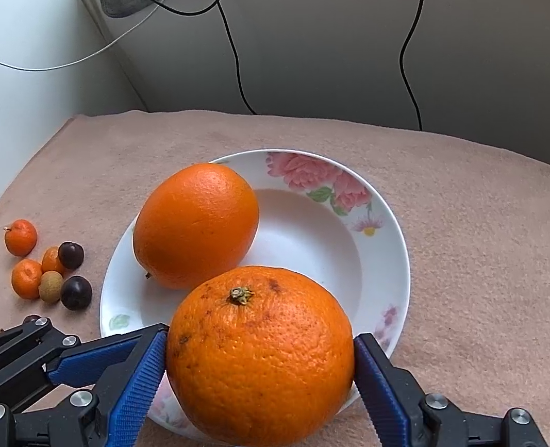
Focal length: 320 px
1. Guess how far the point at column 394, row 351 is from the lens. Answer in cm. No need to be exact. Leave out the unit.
15
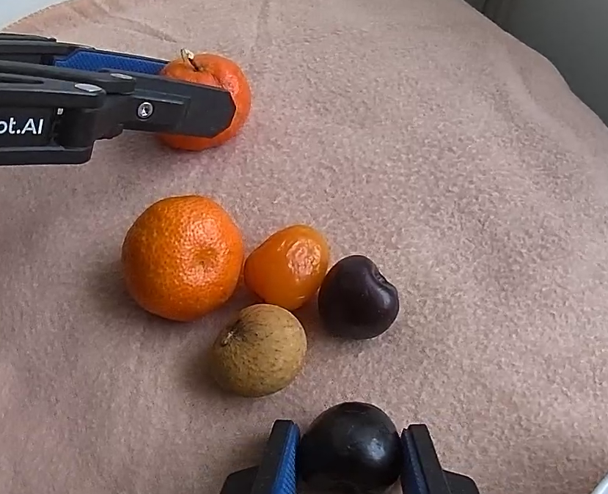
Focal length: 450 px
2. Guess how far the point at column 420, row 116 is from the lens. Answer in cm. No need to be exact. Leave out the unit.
19
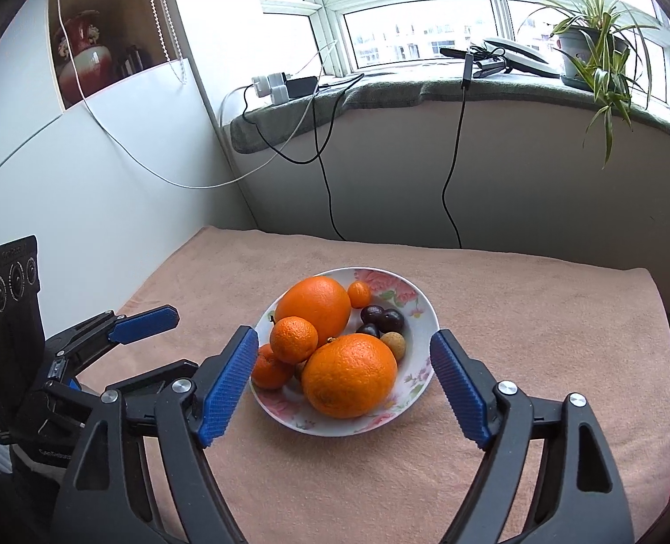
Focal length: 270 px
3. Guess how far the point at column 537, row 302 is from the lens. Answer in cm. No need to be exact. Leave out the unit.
22
